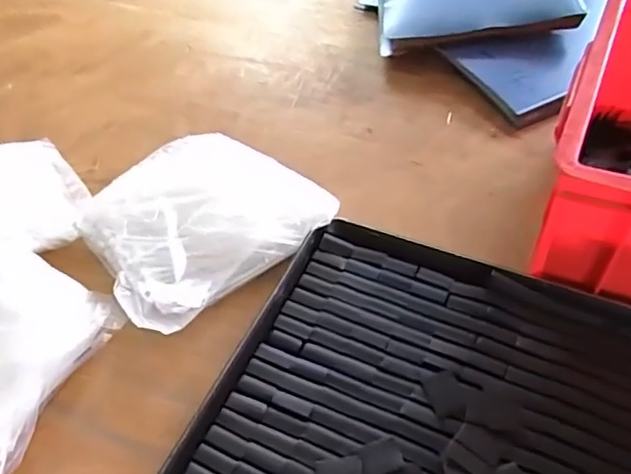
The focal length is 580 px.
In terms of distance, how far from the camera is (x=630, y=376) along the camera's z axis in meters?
0.426

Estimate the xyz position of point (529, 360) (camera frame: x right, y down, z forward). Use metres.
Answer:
(0.163, 0.095, 0.443)

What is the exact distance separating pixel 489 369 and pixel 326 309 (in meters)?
0.137

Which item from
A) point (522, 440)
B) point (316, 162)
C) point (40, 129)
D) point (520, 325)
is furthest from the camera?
point (40, 129)

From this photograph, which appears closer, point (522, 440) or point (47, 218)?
point (522, 440)

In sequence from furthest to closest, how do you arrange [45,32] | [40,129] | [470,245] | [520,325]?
1. [45,32]
2. [40,129]
3. [470,245]
4. [520,325]

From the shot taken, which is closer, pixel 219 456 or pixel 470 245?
pixel 219 456

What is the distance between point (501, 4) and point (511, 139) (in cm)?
20.1

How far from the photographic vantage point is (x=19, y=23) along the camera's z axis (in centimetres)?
88.2

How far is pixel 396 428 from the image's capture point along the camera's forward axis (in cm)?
41.4

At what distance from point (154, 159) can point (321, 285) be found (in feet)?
0.708

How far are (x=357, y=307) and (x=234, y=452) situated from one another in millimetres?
154

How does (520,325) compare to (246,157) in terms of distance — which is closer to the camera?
(520,325)

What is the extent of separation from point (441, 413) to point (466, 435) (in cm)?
2.3

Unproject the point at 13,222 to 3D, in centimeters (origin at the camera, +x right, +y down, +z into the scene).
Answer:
(-29.2, -1.3, 56.2)

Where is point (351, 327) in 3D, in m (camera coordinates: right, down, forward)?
(0.029, 0.075, 0.474)

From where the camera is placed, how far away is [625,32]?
0.536 m

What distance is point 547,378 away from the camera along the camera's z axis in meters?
0.435

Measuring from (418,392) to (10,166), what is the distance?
0.489 meters

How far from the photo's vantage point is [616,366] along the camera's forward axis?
0.431m

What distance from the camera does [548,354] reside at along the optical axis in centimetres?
44.4

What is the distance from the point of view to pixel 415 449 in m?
0.400

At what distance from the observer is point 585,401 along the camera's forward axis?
42.1cm
